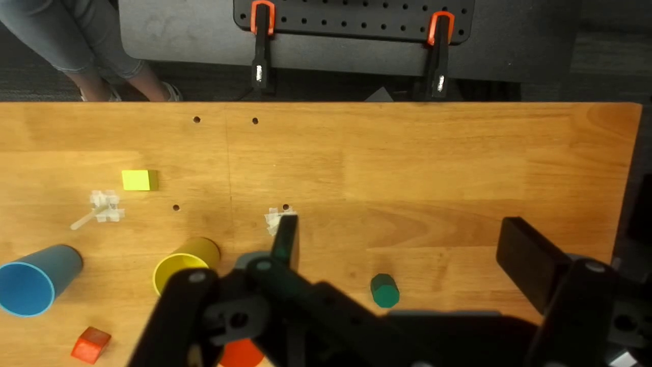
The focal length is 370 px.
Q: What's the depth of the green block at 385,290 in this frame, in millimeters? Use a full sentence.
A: From the lens, the green block at 385,290 is about 550 millimeters away.
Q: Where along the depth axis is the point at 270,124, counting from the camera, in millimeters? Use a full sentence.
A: From where the picture was taken, the point at 270,124 is about 523 millimeters away.
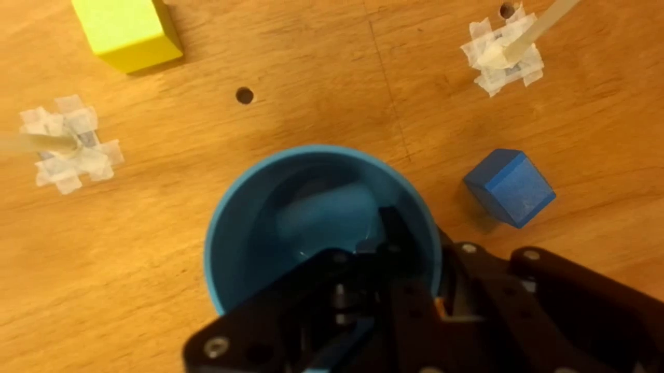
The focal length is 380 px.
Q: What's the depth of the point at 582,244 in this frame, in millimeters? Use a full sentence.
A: From the lens, the point at 582,244 is about 250 millimeters away.
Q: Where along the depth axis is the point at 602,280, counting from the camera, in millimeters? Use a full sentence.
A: From where the picture was taken, the point at 602,280 is about 111 millimeters away.
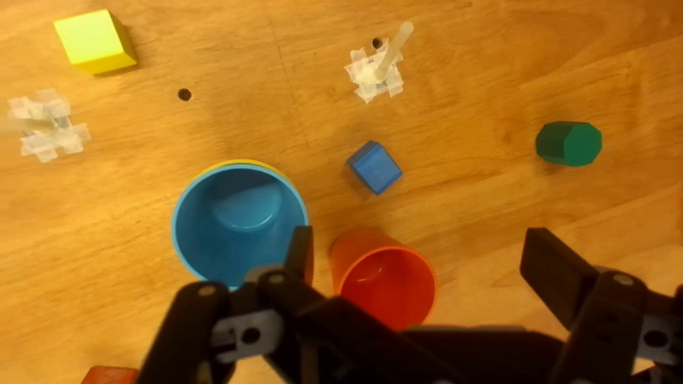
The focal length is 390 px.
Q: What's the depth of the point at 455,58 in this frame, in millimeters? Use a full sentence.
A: From the lens, the point at 455,58 is about 339 millimeters away.
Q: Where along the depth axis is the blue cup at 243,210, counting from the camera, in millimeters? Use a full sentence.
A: From where the picture was taken, the blue cup at 243,210 is about 315 millimeters away.
